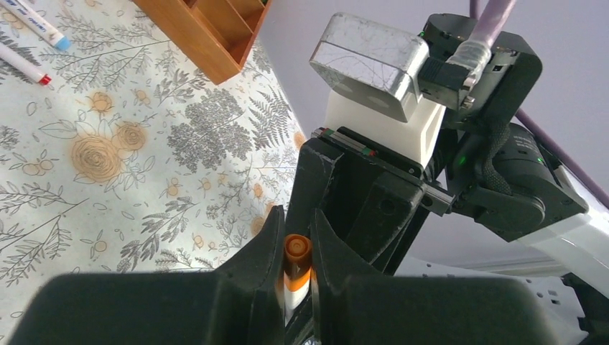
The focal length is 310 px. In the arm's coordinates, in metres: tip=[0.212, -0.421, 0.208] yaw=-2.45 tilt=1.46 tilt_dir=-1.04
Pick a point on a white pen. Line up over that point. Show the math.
White pen: pixel (32, 19)
Spot straight below the gripper: (89, 263)
Error right in the picture ≈ -0.104 m
Error up in the picture ≈ 0.174 m
Picture right, in the arm's axes = (cos(yaw), sin(yaw)) = (cos(-2.45), sin(-2.45)) = (-0.770, -0.638)
Picture up, in the arm's axes = (-sin(yaw), cos(yaw)) = (0.638, -0.770)
Move = error right × picture right + error up × picture up = -0.104 × (-0.770, -0.638) + 0.174 × (0.638, -0.770) = (0.191, -0.068) m
Target = tip + move = (0.212, -0.421) + (0.191, -0.068) = (0.403, -0.489) m
Distance to move = √(0.191² + (-0.068)²) = 0.203 m
Already lined up (within 0.02 m)? 0.203 ≥ 0.02, so no
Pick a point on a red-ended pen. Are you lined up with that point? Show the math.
Red-ended pen: pixel (39, 77)
Spot straight below the gripper: (89, 263)
Error right in the picture ≈ -0.083 m
Error up in the picture ≈ 0.129 m
Picture right, in the arm's axes = (cos(yaw), sin(yaw)) = (cos(-2.45), sin(-2.45)) = (-0.770, -0.638)
Picture up, in the arm's axes = (-sin(yaw), cos(yaw)) = (0.638, -0.770)
Move = error right × picture right + error up × picture up = -0.083 × (-0.770, -0.638) + 0.129 × (0.638, -0.770) = (0.146, -0.046) m
Target = tip + move = (0.212, -0.421) + (0.146, -0.046) = (0.358, -0.467) m
Distance to move = √(0.146² + (-0.046)²) = 0.153 m
Lined up (within 0.02 m)? 0.153 ≥ 0.02, so no
